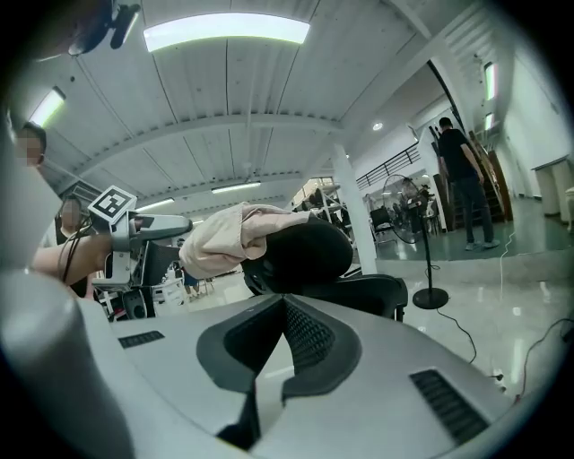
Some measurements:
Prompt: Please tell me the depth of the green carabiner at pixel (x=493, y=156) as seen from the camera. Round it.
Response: Not visible.

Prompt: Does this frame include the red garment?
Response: Nope.

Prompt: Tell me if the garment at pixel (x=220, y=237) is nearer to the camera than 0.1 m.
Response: Nope.

